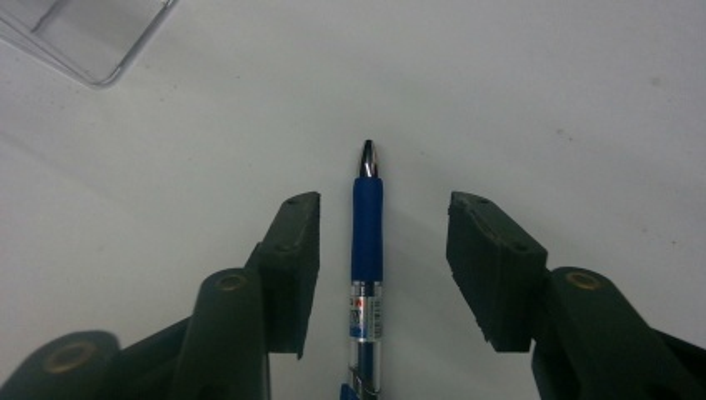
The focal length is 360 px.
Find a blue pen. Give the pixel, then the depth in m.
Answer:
(368, 242), 0.133 m

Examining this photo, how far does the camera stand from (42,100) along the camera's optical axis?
0.498ft

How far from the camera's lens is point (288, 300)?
2.81 inches

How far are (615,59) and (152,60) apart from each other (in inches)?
7.98

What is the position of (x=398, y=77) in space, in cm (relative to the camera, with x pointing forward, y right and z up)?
(15.5, 2.0, 5.2)

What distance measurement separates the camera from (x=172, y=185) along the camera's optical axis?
0.475 ft

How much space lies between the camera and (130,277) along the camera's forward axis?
137 mm

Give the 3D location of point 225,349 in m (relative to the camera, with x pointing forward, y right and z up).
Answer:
(0.054, -0.019, -0.022)

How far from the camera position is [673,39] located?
16.0cm

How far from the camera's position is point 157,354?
0.060 meters

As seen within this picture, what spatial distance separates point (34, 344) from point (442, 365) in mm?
150

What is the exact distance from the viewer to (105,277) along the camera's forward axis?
137 millimetres

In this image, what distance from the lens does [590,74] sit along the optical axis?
0.156 meters

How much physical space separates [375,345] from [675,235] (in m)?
0.125

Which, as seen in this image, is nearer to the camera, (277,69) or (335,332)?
(335,332)

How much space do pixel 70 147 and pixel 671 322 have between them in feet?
0.805

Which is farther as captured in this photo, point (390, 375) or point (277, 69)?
point (277, 69)

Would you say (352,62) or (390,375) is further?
(352,62)
